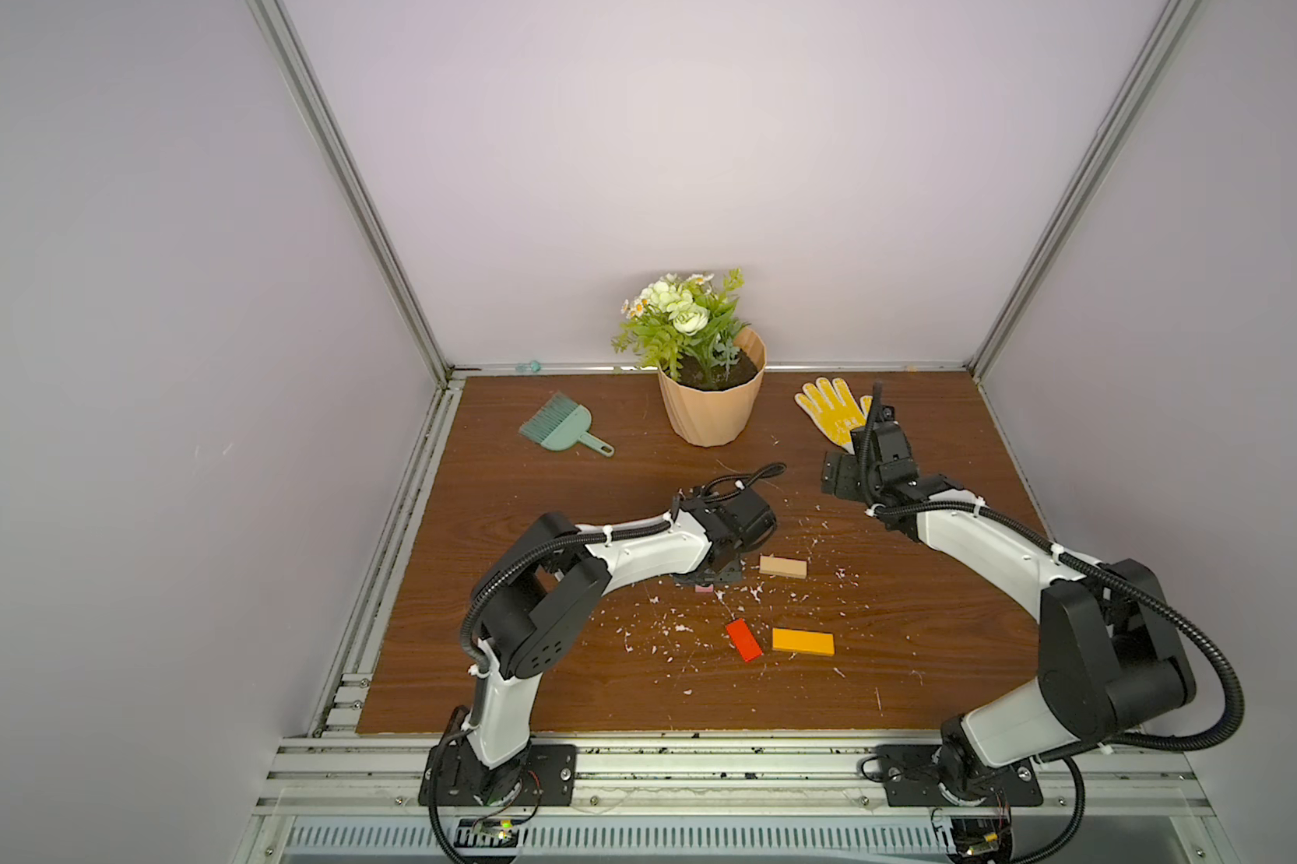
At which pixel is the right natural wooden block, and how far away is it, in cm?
(788, 567), 93.2 cm
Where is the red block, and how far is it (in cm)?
(743, 638), 86.1 cm
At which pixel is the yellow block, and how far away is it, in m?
(799, 640), 0.857 m
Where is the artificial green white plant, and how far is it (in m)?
(696, 335), 0.876 m
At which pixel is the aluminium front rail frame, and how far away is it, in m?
(621, 778), 0.766 m
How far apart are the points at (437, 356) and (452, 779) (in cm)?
81.3
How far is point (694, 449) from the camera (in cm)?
109.9
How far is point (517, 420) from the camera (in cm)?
114.0
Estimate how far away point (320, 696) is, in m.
0.869
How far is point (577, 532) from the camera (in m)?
0.536
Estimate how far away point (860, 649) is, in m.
0.856
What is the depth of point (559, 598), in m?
0.498
